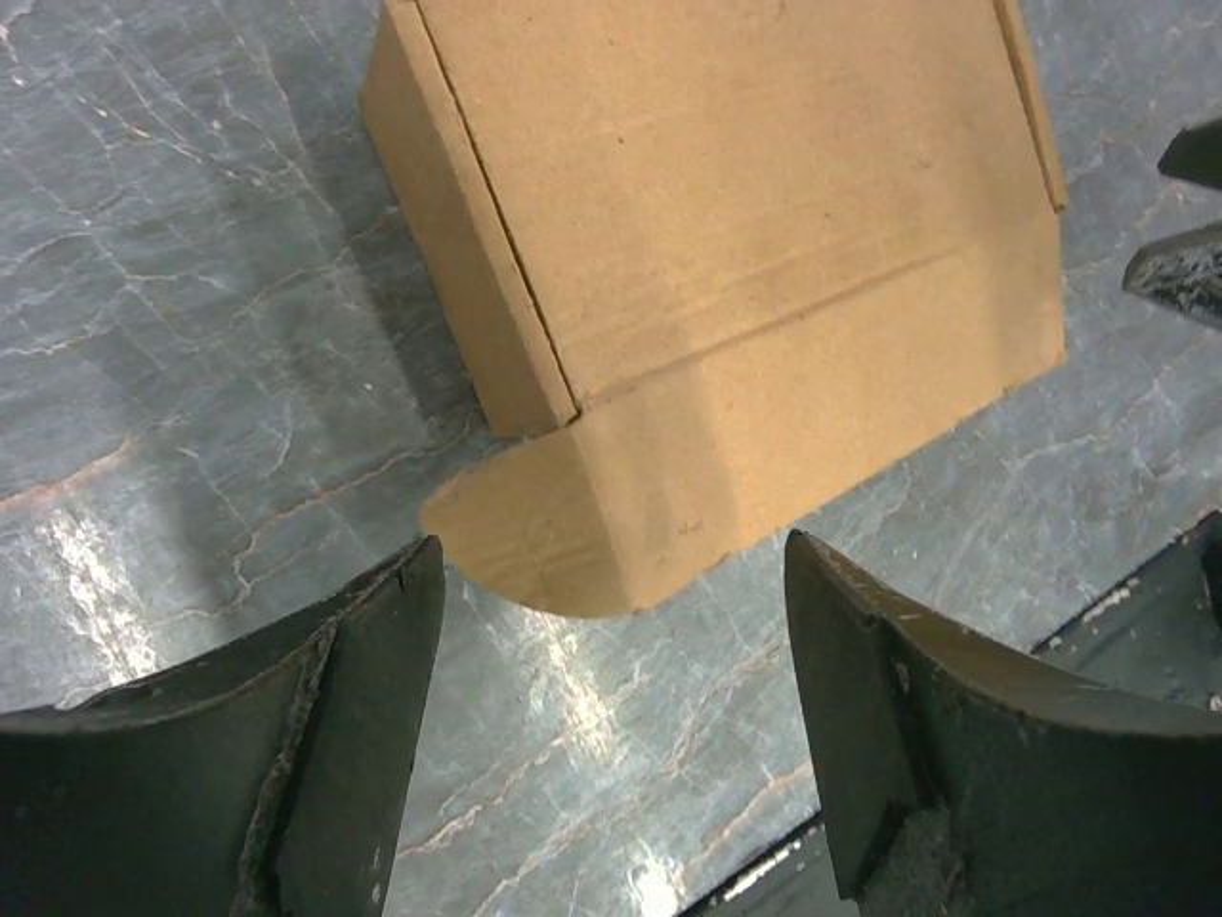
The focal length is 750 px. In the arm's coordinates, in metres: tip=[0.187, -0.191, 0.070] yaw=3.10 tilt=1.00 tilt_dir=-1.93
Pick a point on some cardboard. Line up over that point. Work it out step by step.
Cardboard: pixel (739, 243)
Spot straight below the gripper: (579, 553)
Gap right in the image ≈ 0.037 m
Gap up in the image ≈ 0.072 m
Image right, in the arm's axes = (cos(yaw), sin(yaw)) = (cos(3.10), sin(3.10)) = (-0.999, 0.042)
Image up, in the arm's axes = (-sin(yaw), cos(yaw)) = (-0.042, -0.999)
Move = gap right × image right + gap up × image up = 0.037 × (-0.999, 0.042) + 0.072 × (-0.042, -0.999) = (-0.040, -0.070) m
Goal = tip + move = (0.187, -0.191) + (-0.040, -0.070) = (0.147, -0.261) m
Distance to move = √((-0.040)² + (-0.070)²) = 0.081 m
Lined up to begin with (within 0.02 m)? 0.081 ≥ 0.02, so no
